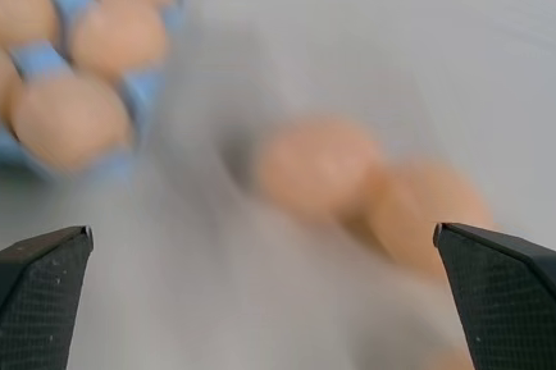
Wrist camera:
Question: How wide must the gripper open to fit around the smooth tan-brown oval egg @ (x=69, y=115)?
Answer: My estimate is 3.6 cm.

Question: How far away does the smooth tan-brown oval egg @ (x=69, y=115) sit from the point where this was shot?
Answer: 16.4 cm.

